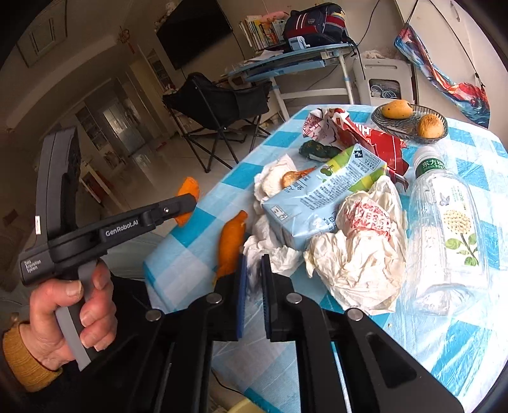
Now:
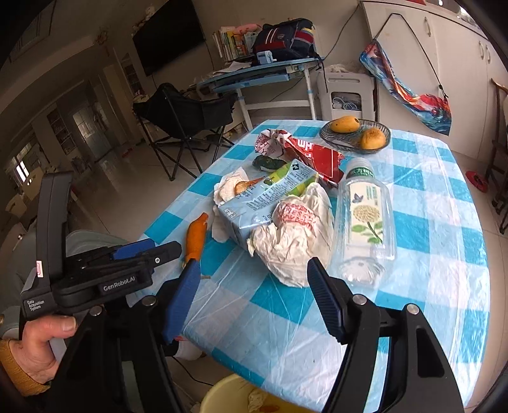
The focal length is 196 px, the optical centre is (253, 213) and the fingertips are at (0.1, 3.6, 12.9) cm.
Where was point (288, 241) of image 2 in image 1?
[362, 258]
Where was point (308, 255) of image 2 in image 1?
[385, 277]
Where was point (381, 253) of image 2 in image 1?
[476, 279]
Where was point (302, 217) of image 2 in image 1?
[378, 223]
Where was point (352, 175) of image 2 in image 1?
[427, 168]
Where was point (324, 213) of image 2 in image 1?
[401, 217]
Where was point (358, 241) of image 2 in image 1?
[454, 263]
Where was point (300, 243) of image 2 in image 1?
[377, 260]
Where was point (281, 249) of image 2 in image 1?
[353, 270]
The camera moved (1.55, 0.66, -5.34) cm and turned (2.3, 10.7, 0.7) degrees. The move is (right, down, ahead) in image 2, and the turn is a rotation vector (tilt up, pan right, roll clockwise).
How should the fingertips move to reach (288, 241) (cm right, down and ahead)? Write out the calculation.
In image 1: (362, 258)
Lens distortion: too large to triangulate
Depth by eye: about 16.1 cm
Right of the camera = (x - centre x) * depth / focal length = (288 - 253) * 16.1 / 196 = 2.9 cm
Down from the camera = (y - centre y) * depth / focal length = (241 - 213) * 16.1 / 196 = 2.3 cm
Offset = (right, down, depth) - fingertips = (2.9, 2.3, 16.1) - (0.1, 3.6, 12.9) = (2.8, -1.3, 3.2) cm
If I closed now, would that point be between the fingertips? no
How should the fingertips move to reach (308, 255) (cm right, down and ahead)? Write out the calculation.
In image 1: (385, 277)
Lens distortion: too large to triangulate
Depth by eye: about 15.9 cm
Right of the camera: about 4.6 cm
Down from the camera: about 3.6 cm
Offset = (right, down, depth) - fingertips = (4.6, 3.6, 15.9) - (0.1, 3.6, 12.9) = (4.5, 0.0, 3.0) cm
If I closed now, would that point be between the fingertips? no
